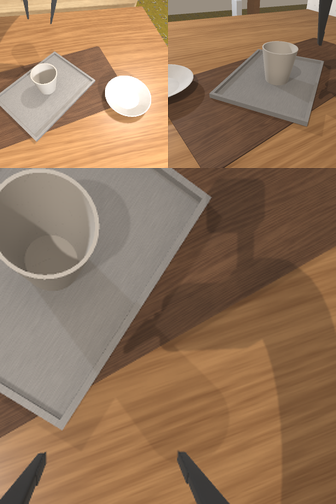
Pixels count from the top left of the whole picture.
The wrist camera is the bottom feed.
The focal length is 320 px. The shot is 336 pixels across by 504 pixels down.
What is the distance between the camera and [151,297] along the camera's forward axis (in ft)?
1.113

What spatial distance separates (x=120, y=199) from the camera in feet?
1.109

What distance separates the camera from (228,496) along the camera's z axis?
0.342 m

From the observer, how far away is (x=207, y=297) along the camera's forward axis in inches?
14.04

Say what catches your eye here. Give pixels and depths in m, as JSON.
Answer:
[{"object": "tray", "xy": [13, 314], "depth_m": 0.295}, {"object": "cup", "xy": [42, 226], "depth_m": 0.294}]

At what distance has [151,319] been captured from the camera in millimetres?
337

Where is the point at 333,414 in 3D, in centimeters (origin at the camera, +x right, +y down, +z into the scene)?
(17.9, 8.8, 38.7)

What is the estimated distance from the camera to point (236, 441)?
1.153 ft

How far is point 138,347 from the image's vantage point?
329mm

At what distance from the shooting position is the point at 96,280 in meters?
0.322
